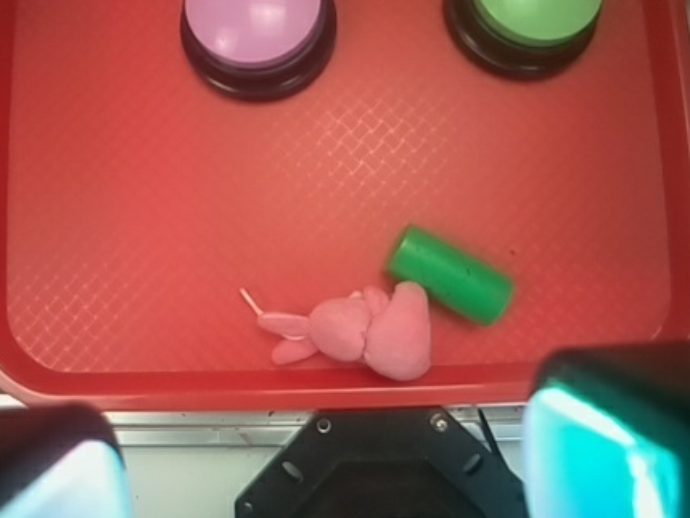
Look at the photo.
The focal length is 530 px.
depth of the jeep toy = Can't see any jeep toy
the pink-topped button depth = 26.4 centimeters
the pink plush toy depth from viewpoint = 26.7 centimeters
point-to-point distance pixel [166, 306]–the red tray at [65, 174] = 9.5 centimeters
